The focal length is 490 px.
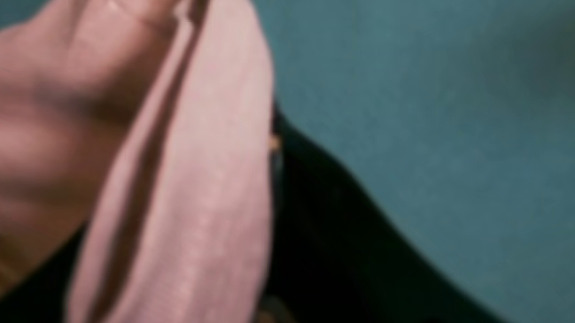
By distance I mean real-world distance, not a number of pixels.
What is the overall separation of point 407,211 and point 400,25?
0.07m

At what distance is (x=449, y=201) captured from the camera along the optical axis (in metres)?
0.18

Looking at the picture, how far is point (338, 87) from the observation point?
192 mm

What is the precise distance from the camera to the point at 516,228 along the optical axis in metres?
0.18

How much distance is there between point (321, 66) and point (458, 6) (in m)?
0.06

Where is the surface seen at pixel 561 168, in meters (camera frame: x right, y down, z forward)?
(0.094, 0.002, 0.178)

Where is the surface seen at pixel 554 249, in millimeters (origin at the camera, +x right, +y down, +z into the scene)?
(90, 30, 176)

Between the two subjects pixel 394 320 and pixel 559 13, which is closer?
pixel 394 320

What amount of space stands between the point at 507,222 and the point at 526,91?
4.8 cm

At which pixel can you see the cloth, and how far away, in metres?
(514,90), 0.184 metres

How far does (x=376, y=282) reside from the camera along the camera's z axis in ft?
0.22

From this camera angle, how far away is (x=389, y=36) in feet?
0.63

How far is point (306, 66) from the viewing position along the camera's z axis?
195mm

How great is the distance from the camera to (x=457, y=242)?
180mm

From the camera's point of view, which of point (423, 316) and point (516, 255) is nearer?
point (423, 316)

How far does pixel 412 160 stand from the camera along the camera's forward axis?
185 mm
